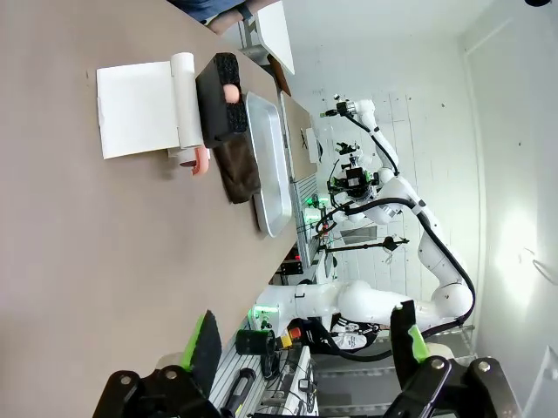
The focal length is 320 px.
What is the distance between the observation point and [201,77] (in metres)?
0.309

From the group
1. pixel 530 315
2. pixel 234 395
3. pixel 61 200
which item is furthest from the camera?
pixel 530 315

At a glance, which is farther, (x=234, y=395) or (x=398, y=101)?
(x=398, y=101)

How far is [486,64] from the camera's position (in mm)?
2620

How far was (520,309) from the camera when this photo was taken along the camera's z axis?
2.505 m

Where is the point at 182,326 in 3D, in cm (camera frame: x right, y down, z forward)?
(-13.3, 15.7, 40.5)

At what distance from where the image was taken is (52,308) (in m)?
0.215

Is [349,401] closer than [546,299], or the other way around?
[546,299]

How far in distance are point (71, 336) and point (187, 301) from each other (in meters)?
0.206

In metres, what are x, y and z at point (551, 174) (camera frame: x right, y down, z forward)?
(2.240, -0.321, 1.894)

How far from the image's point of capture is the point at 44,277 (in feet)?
0.697

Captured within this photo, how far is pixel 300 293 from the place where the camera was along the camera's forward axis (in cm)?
100.8

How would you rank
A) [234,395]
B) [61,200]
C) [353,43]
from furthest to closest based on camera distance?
[353,43] > [234,395] > [61,200]

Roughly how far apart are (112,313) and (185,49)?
16.86 inches

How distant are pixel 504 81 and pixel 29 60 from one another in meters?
3.473

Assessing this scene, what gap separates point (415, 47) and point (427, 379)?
162.31 inches

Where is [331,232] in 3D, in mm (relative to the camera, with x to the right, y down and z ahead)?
(467, 171, 2770)

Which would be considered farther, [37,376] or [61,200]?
[61,200]

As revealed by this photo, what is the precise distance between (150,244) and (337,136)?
3.627 meters

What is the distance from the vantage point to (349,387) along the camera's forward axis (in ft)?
10.613

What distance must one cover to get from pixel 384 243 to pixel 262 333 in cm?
189.3

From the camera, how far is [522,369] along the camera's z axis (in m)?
2.289

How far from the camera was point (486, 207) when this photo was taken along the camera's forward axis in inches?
129.65
